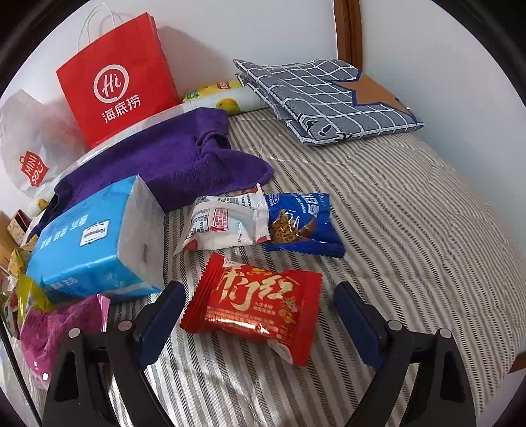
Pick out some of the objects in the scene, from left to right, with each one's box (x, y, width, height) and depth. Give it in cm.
purple towel: [35, 108, 239, 126], 23.4 cm
white snack package: [174, 184, 96, 71], 13.6 cm
red snack package: [180, 252, 142, 114], 9.3 cm
folded checkered cloth: [234, 59, 190, 86], 25.1 cm
blue snack package: [264, 193, 81, 65], 13.8 cm

